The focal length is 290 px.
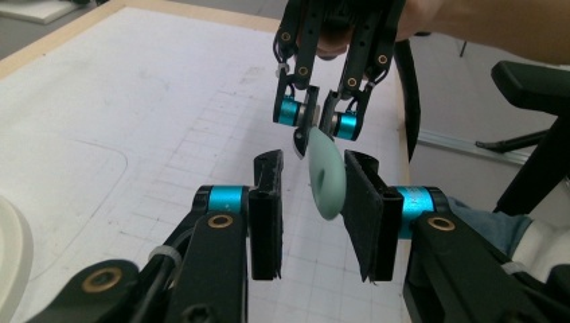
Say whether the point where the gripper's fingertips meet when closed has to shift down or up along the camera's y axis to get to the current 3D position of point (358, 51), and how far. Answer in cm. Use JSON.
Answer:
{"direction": "up", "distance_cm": 7.2}

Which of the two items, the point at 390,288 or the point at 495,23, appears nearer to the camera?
the point at 390,288

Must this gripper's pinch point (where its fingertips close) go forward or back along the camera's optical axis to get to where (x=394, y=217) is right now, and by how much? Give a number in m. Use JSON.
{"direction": "back", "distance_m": 0.036}

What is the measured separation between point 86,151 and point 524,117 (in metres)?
1.861

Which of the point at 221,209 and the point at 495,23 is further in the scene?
the point at 495,23

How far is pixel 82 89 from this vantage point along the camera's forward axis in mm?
369

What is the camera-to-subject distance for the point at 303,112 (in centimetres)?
17.3

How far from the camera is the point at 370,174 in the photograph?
0.091 metres

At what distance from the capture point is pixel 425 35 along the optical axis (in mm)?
2040

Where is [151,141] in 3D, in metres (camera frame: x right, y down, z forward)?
(-0.146, -0.020, 0.317)

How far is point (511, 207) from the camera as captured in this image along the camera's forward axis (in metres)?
0.497

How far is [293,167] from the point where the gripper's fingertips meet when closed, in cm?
19.7

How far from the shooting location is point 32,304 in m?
0.205

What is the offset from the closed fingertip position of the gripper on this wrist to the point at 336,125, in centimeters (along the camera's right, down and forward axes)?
(2.1, -2.7, 6.4)

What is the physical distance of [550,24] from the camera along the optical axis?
25.3 cm

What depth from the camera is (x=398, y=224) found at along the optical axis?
77 mm

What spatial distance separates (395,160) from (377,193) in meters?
0.272

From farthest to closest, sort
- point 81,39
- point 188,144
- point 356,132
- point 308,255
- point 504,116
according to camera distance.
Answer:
point 504,116 → point 81,39 → point 188,144 → point 308,255 → point 356,132

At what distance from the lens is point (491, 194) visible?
1.128m

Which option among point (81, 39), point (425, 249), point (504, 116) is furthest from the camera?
point (504, 116)

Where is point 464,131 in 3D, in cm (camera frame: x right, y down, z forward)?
(84.9, -13.6, 136.3)

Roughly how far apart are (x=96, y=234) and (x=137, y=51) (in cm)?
30.7

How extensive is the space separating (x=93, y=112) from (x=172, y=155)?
124mm

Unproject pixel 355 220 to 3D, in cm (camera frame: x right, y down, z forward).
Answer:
(2.3, 1.9, 9.4)

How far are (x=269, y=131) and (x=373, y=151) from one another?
0.123 meters

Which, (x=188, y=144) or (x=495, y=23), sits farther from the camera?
(x=188, y=144)

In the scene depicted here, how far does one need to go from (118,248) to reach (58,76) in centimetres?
28.7
